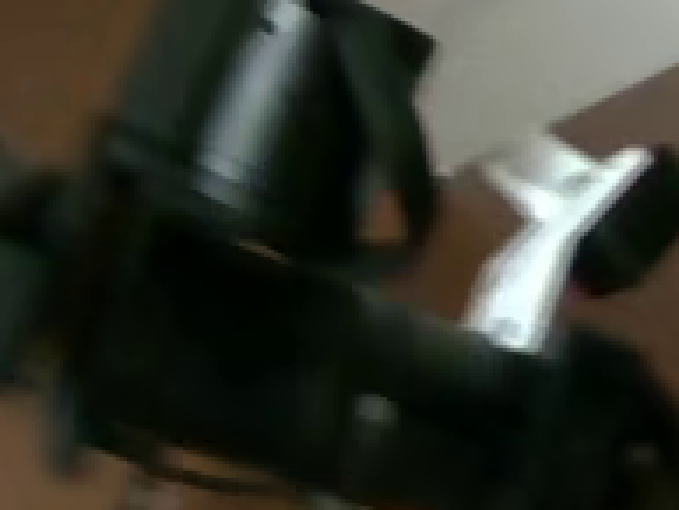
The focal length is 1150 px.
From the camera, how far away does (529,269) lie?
318 millimetres

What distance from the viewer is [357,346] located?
290mm

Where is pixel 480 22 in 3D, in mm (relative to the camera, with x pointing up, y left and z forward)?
(195, -120, 962)

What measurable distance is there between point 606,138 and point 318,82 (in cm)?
57.4

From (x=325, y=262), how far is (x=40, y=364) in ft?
0.22

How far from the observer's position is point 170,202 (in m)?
0.28

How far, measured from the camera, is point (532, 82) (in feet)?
3.20

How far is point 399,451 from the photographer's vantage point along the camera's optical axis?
289mm

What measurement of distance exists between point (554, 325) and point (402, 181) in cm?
5.5

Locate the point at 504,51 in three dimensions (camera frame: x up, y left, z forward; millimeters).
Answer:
(174, -142, 968)

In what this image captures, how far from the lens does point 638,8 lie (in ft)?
2.73

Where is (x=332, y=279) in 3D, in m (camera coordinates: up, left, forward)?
(-0.006, 0.000, 0.295)

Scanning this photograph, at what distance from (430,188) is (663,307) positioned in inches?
11.33

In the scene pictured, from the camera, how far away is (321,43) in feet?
0.91

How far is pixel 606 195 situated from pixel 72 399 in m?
0.15

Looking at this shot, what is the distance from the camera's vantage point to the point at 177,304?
0.931ft

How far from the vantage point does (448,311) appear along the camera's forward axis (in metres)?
0.80
